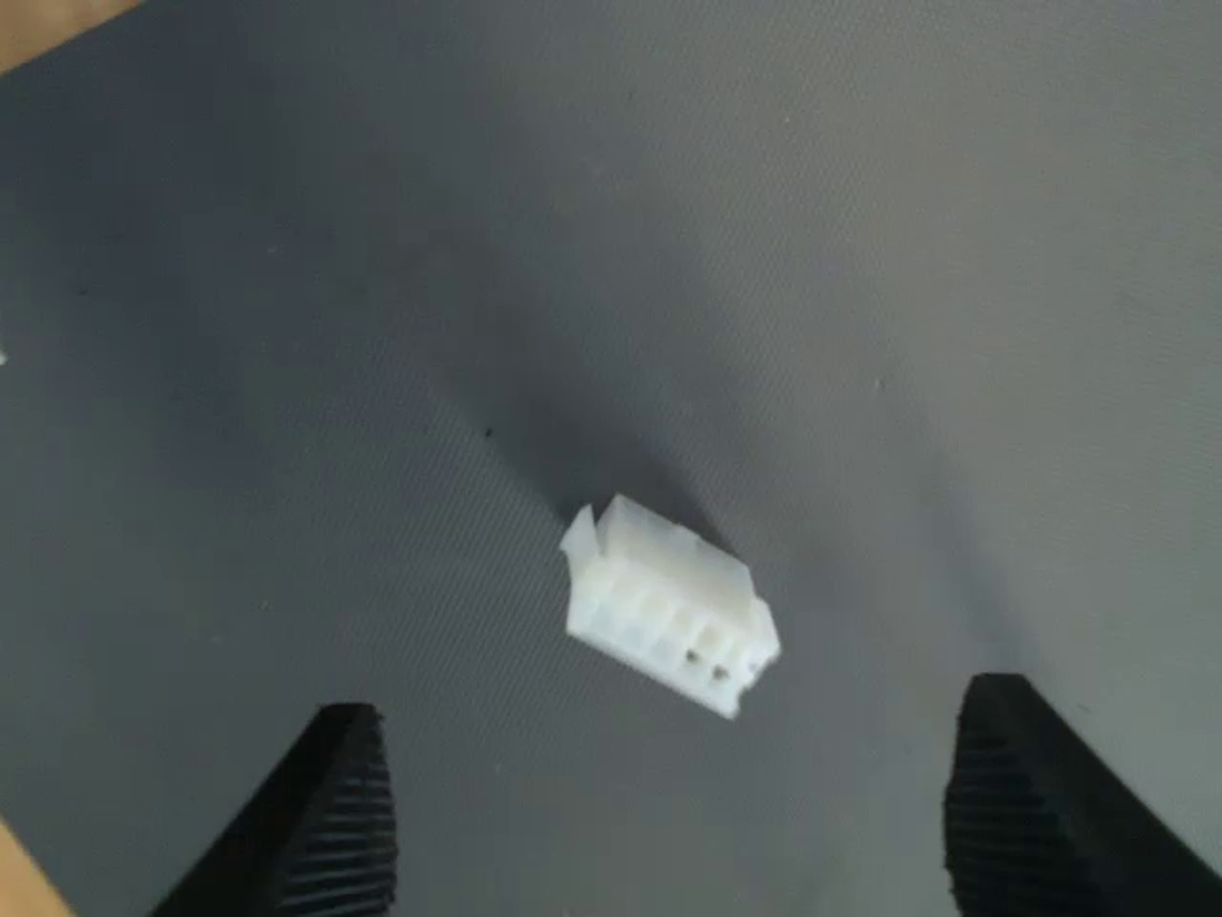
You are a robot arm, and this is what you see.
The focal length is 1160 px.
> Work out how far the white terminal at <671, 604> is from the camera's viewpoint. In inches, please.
5.7 inches.
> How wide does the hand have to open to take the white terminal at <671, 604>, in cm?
3.2 centimeters.
